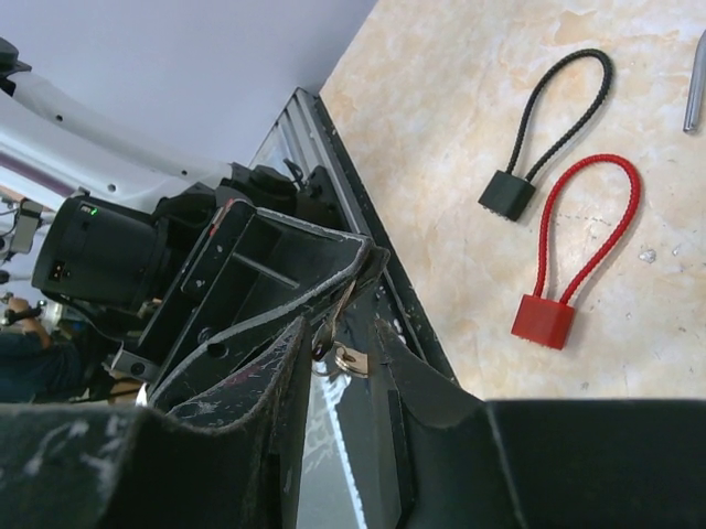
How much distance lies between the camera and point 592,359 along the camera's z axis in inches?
10.89

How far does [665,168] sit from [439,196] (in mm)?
186

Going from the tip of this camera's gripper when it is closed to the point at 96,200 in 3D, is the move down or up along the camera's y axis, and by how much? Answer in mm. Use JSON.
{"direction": "up", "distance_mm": 62}

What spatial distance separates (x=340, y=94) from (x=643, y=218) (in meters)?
0.452

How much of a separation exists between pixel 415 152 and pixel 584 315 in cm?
24.6

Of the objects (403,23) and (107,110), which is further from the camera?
(107,110)

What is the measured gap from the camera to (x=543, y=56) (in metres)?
0.359

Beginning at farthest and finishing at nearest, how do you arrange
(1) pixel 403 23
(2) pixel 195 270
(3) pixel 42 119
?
(1) pixel 403 23 → (3) pixel 42 119 → (2) pixel 195 270

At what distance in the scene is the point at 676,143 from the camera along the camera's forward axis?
26.6 centimetres

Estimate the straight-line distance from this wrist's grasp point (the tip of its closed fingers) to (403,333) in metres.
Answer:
0.271

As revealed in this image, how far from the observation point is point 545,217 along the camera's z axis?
12.52 inches

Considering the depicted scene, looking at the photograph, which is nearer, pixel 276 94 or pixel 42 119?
pixel 42 119

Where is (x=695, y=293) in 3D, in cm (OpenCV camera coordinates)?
(19.4, 1.5, 24.2)

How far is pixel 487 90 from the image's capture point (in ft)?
1.310

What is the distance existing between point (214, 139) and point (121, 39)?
20.0 cm

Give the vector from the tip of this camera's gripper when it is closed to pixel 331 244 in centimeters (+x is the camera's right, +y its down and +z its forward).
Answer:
(-0.4, -2.9, 1.1)

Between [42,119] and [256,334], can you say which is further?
[42,119]

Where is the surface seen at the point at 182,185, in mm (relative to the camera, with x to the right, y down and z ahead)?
(-133, -64, 336)

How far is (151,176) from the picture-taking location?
32.9 centimetres

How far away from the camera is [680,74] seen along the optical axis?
27.4cm

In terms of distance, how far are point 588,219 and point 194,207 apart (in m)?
0.278

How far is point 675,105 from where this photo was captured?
27.2cm

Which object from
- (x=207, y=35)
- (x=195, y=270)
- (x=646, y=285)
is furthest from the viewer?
(x=207, y=35)

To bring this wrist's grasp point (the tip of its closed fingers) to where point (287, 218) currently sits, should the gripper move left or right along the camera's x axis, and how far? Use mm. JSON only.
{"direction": "left", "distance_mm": 25}

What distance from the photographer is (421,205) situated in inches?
17.01

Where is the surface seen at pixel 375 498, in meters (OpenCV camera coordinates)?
(0.020, 0.206, 0.384)

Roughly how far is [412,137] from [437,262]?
0.154 m
